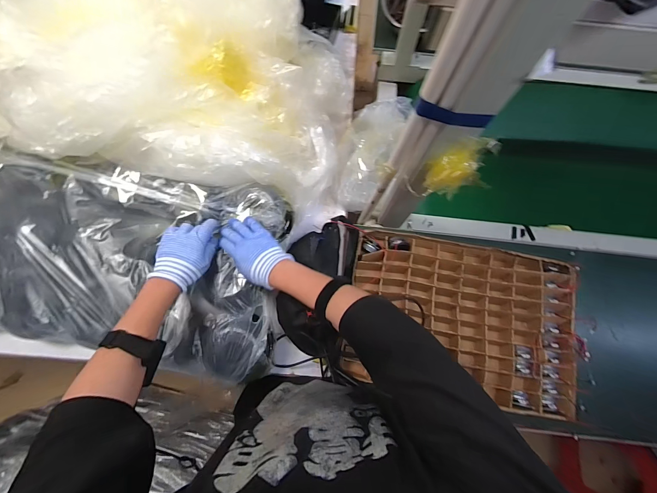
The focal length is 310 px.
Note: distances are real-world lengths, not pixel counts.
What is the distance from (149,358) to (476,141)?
54.9 centimetres

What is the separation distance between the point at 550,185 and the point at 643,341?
1.609 feet

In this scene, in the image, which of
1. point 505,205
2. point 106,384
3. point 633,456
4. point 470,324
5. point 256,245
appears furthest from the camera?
point 505,205

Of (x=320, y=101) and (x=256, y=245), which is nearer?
(x=256, y=245)

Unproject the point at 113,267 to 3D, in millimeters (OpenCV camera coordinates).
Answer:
(-392, 38, 563)

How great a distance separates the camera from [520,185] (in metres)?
1.084

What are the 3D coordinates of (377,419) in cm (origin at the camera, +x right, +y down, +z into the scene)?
(5.8, 20.3, 36.3)

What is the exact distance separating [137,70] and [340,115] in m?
0.442

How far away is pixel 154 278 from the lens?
48.9 cm

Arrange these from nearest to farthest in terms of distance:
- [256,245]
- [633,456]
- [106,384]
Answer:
[106,384]
[256,245]
[633,456]

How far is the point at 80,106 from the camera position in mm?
471

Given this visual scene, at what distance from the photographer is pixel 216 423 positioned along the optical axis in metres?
1.003

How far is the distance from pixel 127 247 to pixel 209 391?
0.778 m

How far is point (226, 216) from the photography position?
60.1 cm

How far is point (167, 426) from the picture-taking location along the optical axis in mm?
937

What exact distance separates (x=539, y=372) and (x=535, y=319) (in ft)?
0.369

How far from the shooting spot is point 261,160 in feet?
1.794

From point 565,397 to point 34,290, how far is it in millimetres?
1002

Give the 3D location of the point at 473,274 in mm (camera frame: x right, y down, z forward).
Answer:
(308, 60, 653)

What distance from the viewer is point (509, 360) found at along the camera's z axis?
1.997ft

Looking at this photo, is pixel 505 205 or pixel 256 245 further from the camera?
pixel 505 205

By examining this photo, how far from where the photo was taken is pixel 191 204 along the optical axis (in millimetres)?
585

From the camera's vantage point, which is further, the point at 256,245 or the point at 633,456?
the point at 633,456
